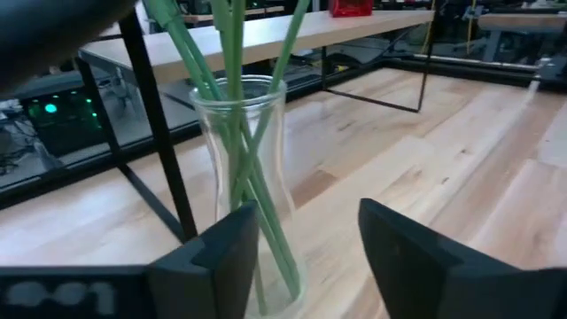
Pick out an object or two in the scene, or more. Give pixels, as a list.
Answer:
- clear glass vase [249,168]

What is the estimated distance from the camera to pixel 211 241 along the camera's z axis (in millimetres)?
71

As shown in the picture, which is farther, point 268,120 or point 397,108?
point 397,108

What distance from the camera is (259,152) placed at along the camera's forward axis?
0.140m

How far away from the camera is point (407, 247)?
72mm

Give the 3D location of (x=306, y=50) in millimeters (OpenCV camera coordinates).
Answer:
(19, -101, 259)

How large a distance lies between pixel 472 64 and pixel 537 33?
4.030 ft

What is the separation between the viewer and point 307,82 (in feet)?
1.906

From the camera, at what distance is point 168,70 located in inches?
7.01

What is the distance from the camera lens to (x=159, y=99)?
0.175 m

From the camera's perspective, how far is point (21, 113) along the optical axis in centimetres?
213.3

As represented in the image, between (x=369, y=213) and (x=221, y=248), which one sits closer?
(x=221, y=248)

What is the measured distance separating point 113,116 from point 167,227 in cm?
308.2

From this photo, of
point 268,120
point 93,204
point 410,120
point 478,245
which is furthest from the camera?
point 410,120

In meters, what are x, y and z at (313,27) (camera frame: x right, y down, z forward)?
(0.028, -0.136, 0.288)

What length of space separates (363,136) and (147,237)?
293mm

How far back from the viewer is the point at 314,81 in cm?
58.3

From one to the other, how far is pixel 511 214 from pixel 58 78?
9.344ft
